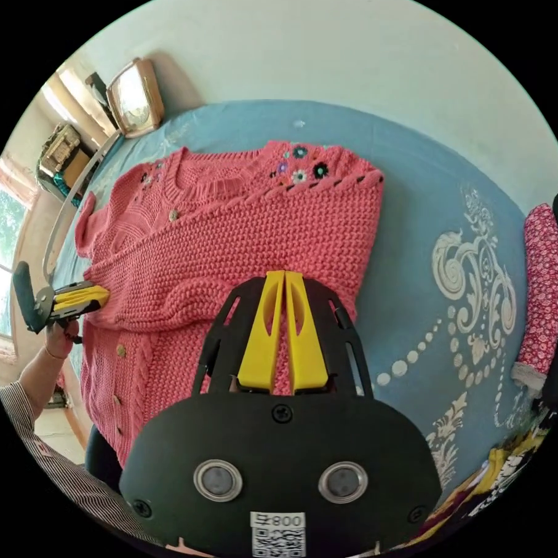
Quick one: the point at [373, 360] nearer the lens than the point at [300, 162]?
Answer:
yes
What's the depth to the point at [328, 344]? Answer in m.
Answer:
0.072
What distance separates the point at [181, 290] from the point at [328, 344]? Answer in m.
Answer:
0.159
How far from the camera would you say the point at [385, 271] is? Answer in m.
Answer:
0.168
